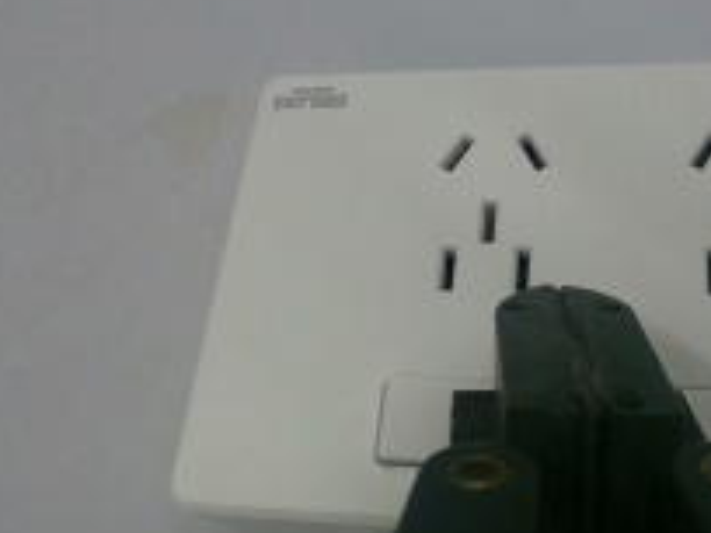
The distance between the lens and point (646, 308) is 0.115 m.
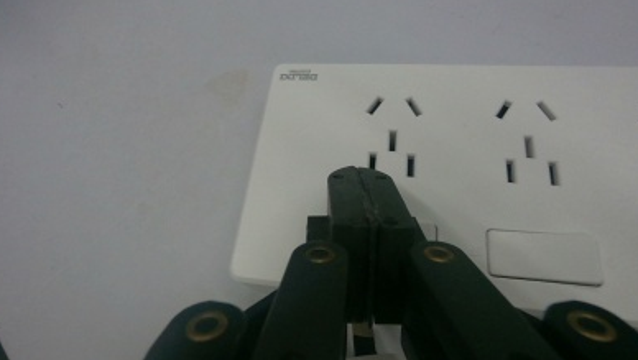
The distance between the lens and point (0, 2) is 0.228 m.
